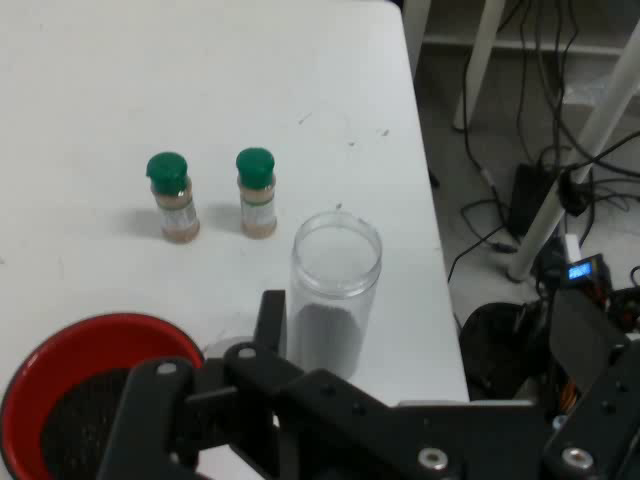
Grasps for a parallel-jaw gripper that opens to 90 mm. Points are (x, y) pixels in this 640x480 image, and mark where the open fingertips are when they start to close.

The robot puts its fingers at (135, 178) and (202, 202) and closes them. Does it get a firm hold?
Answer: Yes

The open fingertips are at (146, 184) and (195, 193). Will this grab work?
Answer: Yes

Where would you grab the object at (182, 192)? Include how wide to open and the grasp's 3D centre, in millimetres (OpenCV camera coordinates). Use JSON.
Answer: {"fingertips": [[139, 193], [202, 181]], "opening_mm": 58, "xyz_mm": [-141, -49, 572]}

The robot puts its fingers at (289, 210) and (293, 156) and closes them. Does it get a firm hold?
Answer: No

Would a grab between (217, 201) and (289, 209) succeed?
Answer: No

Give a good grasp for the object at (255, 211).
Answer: [[226, 183], [285, 180]]

